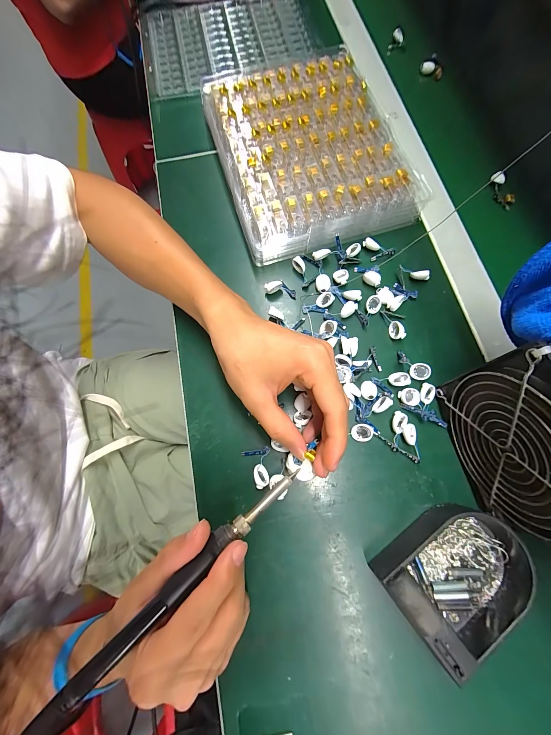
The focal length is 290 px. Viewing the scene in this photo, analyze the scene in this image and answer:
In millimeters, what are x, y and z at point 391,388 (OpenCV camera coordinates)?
(110, 20, 272)

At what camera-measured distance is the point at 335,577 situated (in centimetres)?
23.3

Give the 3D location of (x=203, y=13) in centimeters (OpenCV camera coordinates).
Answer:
(-11.3, -55.4, 44.9)

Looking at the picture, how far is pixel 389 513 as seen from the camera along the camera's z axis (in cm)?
24.5

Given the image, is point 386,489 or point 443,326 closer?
point 386,489

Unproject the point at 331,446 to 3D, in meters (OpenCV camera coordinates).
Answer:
(0.039, 0.055, 0.201)

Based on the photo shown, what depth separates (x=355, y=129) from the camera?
33.4cm

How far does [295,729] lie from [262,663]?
0.04m

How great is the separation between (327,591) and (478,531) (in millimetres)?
129

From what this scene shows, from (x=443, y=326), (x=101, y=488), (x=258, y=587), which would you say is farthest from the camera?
(x=101, y=488)

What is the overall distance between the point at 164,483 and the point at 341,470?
28.3cm

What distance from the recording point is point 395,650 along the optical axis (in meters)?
0.22

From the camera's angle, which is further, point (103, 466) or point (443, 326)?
point (103, 466)

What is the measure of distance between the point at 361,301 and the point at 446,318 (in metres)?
0.09

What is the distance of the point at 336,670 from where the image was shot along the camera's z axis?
0.709ft

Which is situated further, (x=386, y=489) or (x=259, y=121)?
(x=259, y=121)

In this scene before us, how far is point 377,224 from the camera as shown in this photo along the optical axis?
31.2cm

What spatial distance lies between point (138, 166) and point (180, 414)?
1.430 ft

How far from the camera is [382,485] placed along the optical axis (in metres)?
0.25

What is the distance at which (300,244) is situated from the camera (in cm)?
30.4

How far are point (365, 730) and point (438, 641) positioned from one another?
86 millimetres

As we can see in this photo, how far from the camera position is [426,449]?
0.26m

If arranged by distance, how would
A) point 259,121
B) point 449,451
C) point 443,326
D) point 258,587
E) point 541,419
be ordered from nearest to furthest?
point 541,419 < point 258,587 < point 449,451 < point 443,326 < point 259,121
